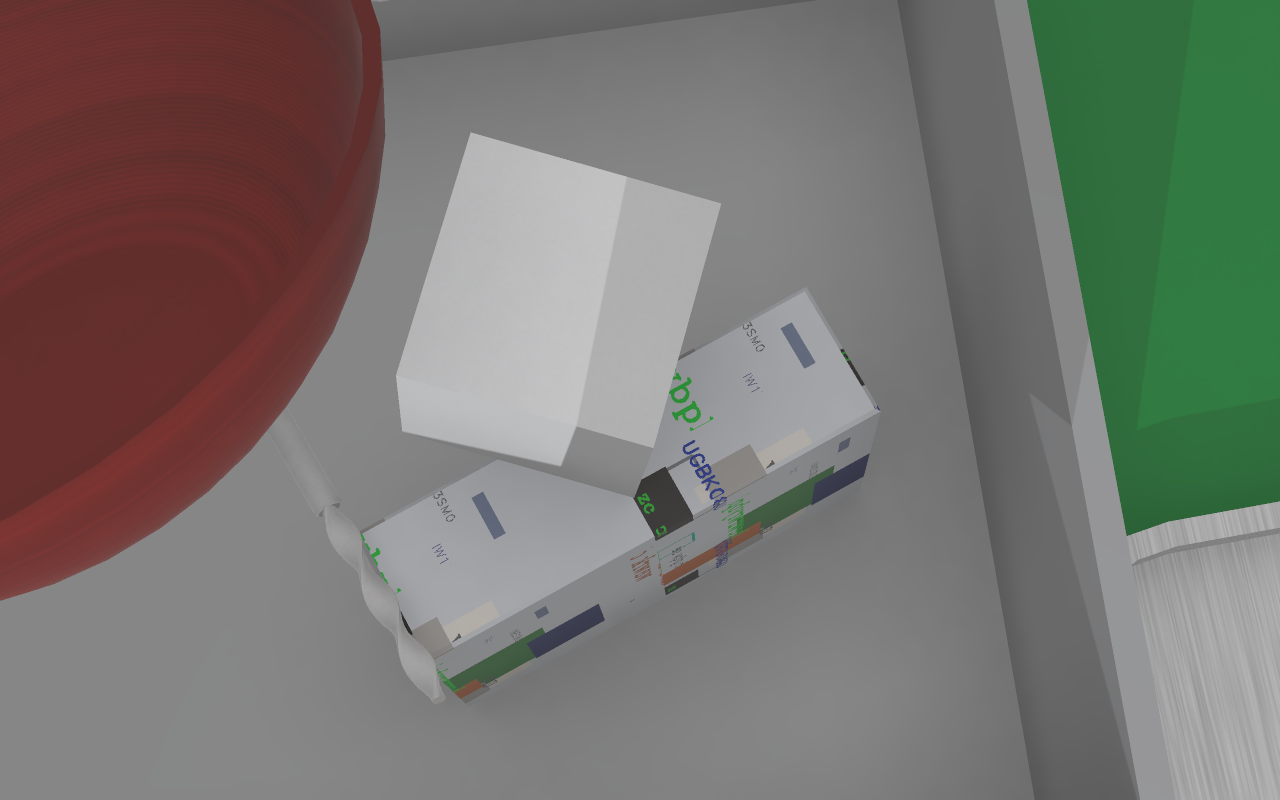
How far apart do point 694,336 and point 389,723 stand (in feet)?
0.336

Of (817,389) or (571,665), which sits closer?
(817,389)

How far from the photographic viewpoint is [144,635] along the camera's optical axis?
1.583ft

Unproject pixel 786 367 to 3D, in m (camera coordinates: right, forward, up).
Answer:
(0.026, 0.416, 0.006)

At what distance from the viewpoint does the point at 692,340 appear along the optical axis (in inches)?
19.39

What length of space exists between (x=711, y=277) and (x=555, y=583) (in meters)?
0.109

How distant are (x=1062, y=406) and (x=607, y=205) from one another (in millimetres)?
80

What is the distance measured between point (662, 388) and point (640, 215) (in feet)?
0.095

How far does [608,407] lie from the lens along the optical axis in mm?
372

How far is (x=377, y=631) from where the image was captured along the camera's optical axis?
481mm

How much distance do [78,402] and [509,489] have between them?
0.250 ft

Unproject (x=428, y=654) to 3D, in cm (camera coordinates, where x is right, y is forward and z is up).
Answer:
(-3.7, 40.4, -4.4)

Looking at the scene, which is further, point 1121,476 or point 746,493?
point 1121,476

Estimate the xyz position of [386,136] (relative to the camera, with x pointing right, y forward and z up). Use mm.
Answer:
(-55, 506, 57)

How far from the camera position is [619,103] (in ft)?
1.659

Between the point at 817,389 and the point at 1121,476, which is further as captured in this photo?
the point at 1121,476

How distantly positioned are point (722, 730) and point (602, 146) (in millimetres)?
128

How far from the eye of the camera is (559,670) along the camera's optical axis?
477 mm

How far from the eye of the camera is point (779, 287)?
495mm

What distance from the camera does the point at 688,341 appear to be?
1.616 ft

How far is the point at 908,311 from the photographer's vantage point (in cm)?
49.2
